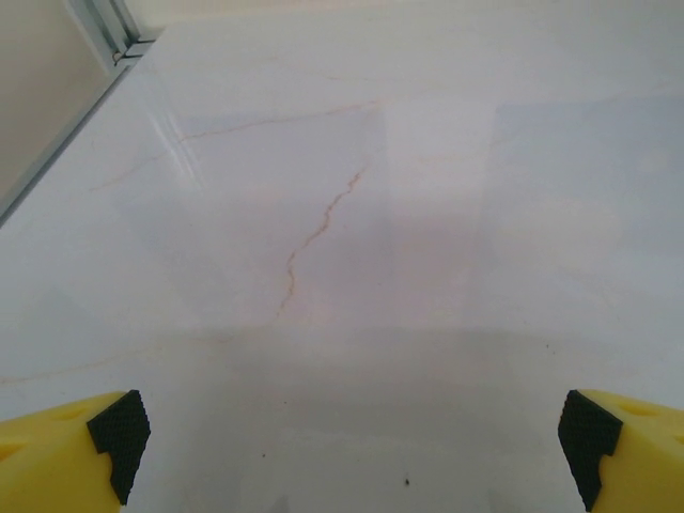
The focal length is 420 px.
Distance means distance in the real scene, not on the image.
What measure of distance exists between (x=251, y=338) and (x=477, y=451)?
0.308 feet

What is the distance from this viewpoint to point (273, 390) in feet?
0.52

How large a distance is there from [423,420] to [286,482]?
50mm

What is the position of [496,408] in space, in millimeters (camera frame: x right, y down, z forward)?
(53, 52, 143)

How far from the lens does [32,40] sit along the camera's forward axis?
35.5 centimetres

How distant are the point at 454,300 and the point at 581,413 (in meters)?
0.09

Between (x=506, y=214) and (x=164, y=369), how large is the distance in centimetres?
16.4

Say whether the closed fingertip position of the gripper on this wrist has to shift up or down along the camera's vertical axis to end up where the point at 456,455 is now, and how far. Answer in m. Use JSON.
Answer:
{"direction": "down", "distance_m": 0.030}

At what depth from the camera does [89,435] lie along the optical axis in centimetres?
7.6

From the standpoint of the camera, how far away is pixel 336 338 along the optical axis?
16.7 cm

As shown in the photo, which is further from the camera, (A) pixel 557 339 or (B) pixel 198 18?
(B) pixel 198 18

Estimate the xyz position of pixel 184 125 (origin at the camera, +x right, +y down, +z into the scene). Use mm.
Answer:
(-106, -88, 281)

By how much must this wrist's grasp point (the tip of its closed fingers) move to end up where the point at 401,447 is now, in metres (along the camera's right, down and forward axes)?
(0.018, 0.029, 0.046)

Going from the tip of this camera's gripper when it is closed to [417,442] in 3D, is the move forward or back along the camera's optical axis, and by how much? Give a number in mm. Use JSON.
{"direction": "forward", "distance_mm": 46}

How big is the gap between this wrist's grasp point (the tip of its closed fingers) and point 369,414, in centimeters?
5.8

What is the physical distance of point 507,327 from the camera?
16.1 cm

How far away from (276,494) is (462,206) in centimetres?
14.4

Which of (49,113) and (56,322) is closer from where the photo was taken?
(56,322)

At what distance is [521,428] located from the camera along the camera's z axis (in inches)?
5.43

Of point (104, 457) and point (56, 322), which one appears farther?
point (56, 322)

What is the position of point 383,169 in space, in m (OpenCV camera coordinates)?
(0.022, -0.046, 0.225)

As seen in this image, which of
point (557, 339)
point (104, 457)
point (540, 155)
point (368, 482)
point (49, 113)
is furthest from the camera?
point (49, 113)

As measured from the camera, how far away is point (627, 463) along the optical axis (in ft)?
0.23

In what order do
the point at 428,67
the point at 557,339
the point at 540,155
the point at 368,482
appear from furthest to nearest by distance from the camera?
the point at 428,67
the point at 540,155
the point at 557,339
the point at 368,482

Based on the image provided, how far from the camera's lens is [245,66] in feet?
1.05

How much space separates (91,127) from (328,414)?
0.893 ft

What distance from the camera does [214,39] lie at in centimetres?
36.2
